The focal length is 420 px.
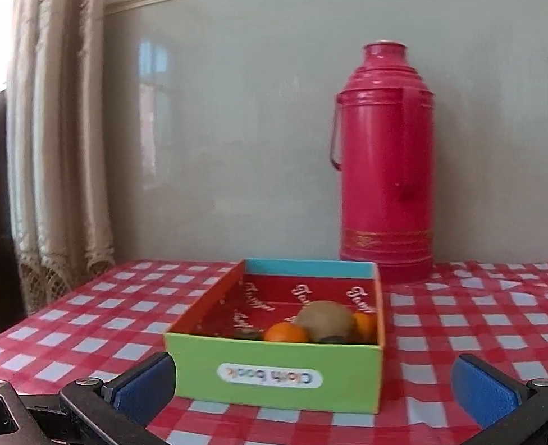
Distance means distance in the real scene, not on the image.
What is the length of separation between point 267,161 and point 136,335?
0.415m

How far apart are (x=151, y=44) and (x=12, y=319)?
0.630 m

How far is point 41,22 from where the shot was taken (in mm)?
643

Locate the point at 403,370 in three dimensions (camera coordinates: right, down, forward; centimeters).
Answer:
(11.4, 13.0, 34.1)

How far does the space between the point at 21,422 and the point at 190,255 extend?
0.747m

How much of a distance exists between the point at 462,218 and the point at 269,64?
1.452 ft

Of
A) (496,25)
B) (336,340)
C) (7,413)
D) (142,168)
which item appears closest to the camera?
(7,413)

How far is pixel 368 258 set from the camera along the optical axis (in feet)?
1.923

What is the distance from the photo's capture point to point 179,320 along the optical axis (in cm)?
33.2

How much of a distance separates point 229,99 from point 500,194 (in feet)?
1.708

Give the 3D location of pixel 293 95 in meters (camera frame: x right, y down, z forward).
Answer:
(0.032, -0.226, 0.722)

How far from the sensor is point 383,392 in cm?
30.9

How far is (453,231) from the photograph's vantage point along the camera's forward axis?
69.3 cm

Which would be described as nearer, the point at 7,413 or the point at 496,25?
the point at 7,413

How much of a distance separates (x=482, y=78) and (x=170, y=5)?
0.610 metres

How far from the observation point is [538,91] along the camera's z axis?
62.2 centimetres

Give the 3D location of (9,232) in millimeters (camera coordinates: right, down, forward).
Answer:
(-561, 10, 758)

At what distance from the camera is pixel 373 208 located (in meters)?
0.574

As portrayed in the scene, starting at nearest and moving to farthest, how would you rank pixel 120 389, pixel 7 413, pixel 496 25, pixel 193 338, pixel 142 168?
pixel 7 413
pixel 120 389
pixel 193 338
pixel 496 25
pixel 142 168

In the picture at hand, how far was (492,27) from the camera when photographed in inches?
24.58

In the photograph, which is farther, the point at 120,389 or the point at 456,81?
the point at 456,81

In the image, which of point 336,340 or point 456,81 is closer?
point 336,340

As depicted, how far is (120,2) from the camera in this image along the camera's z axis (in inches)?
30.14
